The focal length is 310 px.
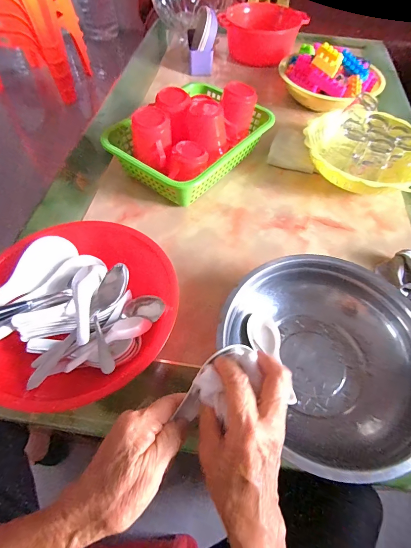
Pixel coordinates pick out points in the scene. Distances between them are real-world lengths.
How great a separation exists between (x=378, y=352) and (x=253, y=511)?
273 mm

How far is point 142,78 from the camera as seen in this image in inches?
33.31

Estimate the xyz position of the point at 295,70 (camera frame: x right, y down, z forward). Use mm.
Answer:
(216, -489, 736)

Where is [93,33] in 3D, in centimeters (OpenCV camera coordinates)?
(-76.5, -164.4, 209.6)

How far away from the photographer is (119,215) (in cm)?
55.8

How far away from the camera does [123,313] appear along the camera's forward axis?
407 mm

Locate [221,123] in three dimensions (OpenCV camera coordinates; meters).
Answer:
(0.030, -0.274, 0.559)

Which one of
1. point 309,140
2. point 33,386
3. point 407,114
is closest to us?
point 33,386

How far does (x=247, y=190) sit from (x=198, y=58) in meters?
0.481

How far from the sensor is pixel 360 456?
1.055 ft

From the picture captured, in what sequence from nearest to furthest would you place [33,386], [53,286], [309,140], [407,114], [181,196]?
[33,386] < [53,286] < [181,196] < [309,140] < [407,114]

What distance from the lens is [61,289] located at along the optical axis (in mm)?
419

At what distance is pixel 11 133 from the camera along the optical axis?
5.780 ft

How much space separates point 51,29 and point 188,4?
0.795m

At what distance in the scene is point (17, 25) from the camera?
1.485 m

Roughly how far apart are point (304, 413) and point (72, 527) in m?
0.271

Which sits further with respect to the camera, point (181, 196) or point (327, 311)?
point (181, 196)

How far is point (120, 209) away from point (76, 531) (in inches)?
18.38

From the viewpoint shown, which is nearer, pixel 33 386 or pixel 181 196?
pixel 33 386

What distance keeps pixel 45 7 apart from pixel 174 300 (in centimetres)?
162.6

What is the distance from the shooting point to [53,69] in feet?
4.804

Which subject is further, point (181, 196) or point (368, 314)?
point (181, 196)

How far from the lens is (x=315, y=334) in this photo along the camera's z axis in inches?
17.18
